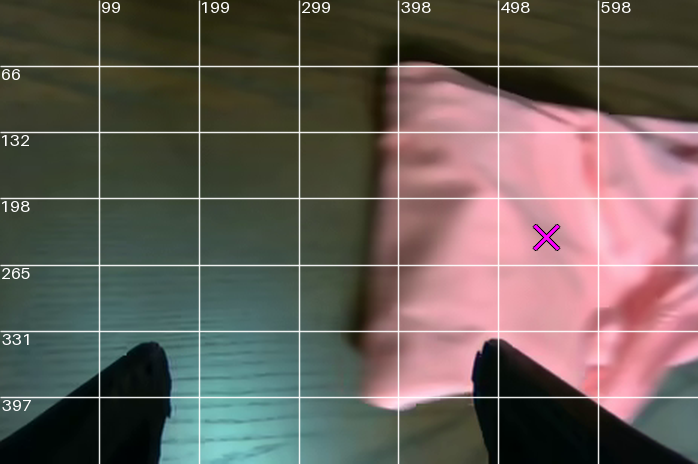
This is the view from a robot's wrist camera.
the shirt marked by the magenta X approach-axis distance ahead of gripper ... 18.6cm
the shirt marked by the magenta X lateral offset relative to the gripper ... right 13.7cm
